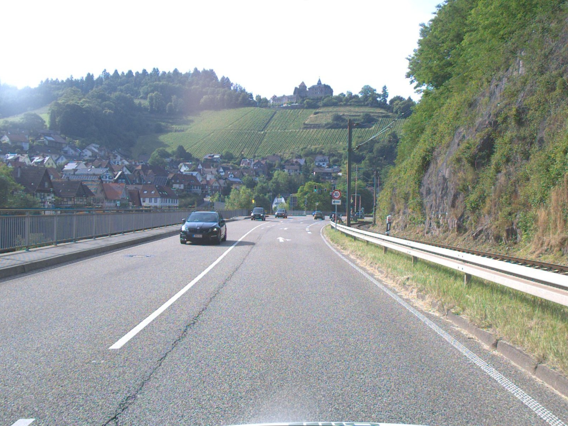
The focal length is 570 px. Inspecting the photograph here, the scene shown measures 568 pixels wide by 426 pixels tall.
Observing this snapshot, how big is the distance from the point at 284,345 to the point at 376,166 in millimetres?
70964

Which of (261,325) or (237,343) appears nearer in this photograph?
(237,343)

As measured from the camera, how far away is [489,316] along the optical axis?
7146 millimetres

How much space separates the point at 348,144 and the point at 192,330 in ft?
106

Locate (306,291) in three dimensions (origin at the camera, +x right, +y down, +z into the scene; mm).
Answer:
(441, 1461, 11192)

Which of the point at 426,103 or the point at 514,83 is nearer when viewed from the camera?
the point at 514,83

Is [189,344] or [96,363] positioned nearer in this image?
[96,363]

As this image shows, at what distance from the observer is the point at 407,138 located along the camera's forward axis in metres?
62.4

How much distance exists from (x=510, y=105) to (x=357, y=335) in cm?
2752

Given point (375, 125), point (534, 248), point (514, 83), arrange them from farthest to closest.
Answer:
point (375, 125) > point (514, 83) > point (534, 248)

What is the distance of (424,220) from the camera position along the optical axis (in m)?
44.4

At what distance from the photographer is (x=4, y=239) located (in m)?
16.3

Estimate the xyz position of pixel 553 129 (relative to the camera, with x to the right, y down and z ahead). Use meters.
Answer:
(12.38, -3.65, 25.92)

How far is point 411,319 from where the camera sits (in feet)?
27.2

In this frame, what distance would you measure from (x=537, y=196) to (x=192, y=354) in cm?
2260

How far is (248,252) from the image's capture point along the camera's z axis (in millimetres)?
21636

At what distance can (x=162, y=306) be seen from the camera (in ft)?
30.7

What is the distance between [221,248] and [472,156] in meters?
17.4

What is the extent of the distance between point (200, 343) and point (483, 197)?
2772 cm

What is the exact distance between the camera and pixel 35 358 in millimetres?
6078

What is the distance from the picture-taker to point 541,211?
81.3 feet

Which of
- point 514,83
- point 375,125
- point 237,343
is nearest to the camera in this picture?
point 237,343

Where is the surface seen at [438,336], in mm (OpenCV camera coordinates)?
(1940, 1474, 7124)
